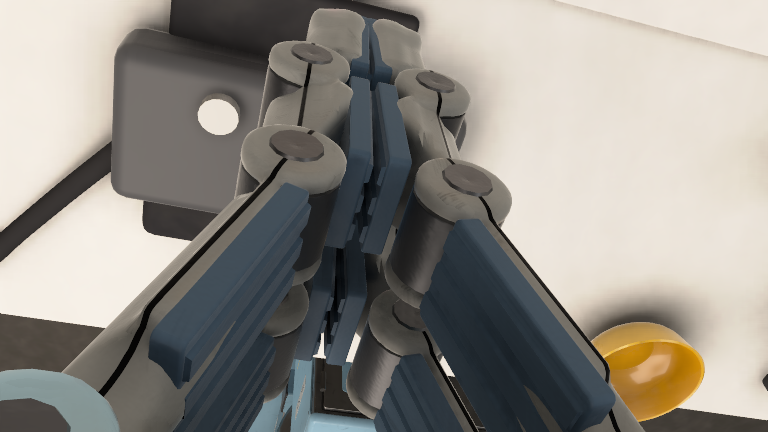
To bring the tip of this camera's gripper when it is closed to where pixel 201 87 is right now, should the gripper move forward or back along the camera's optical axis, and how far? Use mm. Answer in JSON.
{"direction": "forward", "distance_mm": 241}

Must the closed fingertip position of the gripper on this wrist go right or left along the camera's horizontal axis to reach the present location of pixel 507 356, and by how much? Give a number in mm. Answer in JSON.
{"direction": "right", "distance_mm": 24}

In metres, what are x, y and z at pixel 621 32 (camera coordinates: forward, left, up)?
(0.429, -0.155, 0.120)

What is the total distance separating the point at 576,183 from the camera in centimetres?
49.8

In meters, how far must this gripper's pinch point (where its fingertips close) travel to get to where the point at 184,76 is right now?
0.269

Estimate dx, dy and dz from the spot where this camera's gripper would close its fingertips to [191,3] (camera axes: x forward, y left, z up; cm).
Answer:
(24.4, 10.6, 11.0)

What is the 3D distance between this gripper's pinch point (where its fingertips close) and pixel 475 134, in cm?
33.1

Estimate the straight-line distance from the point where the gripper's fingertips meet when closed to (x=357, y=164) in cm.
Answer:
4.9

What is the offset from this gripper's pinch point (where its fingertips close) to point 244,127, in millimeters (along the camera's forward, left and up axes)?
(258, 77, 38)

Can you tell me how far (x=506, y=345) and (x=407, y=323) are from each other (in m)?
0.031

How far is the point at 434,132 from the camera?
0.367ft

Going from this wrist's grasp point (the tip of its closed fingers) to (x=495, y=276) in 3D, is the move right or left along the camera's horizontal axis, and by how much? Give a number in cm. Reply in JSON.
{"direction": "right", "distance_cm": 2.3}

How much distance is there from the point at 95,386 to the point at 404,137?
0.200 feet

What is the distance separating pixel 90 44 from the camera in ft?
1.364

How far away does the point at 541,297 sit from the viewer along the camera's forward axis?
0.266ft

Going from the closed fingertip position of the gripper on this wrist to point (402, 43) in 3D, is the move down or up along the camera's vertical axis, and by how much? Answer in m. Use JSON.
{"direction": "up", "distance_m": 0.020}

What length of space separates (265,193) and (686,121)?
456mm

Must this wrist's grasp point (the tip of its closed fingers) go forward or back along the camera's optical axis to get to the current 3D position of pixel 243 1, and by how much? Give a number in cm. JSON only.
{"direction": "forward", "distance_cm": 24.5}

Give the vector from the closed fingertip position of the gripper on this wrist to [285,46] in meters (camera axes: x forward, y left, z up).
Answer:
(-0.027, 0.009, 0.015)

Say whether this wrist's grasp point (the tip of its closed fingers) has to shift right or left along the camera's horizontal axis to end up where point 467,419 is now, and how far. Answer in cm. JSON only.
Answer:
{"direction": "right", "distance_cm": 2.1}
